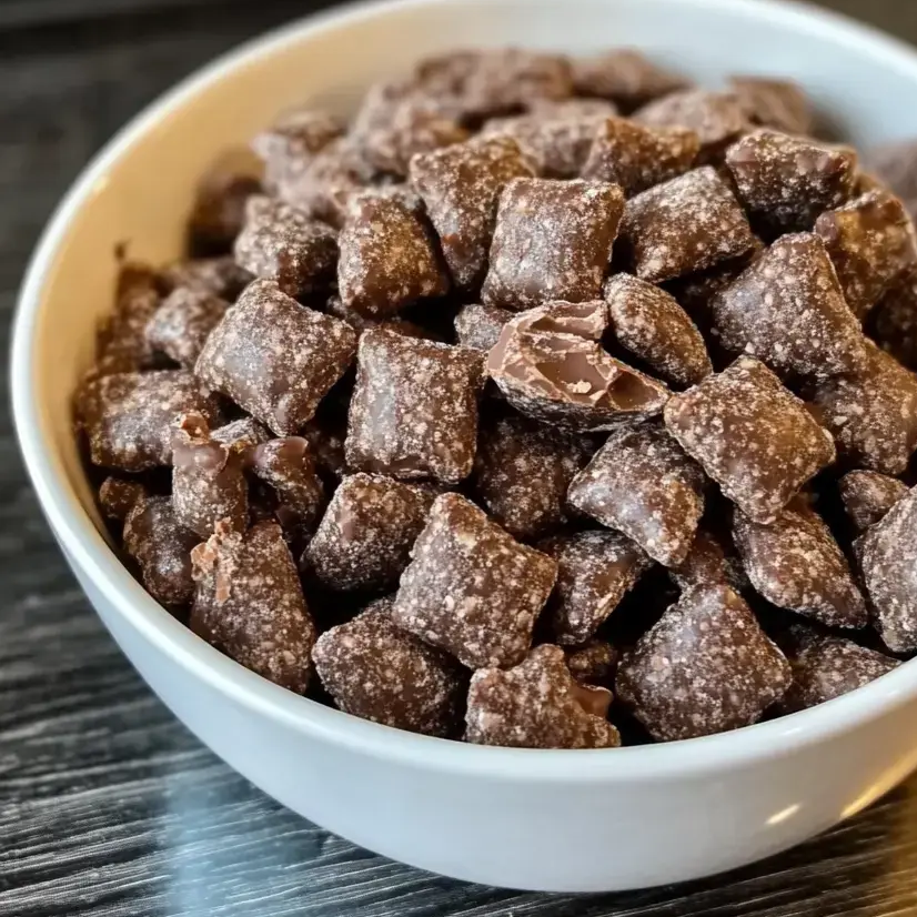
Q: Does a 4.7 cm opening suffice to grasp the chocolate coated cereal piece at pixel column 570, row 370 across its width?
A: yes
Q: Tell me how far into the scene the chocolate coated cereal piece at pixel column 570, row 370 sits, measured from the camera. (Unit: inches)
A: 9.9 in
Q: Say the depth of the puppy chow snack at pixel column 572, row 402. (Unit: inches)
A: 9.8 in
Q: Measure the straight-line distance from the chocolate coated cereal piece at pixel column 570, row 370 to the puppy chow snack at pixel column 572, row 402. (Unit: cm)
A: 0.4 cm
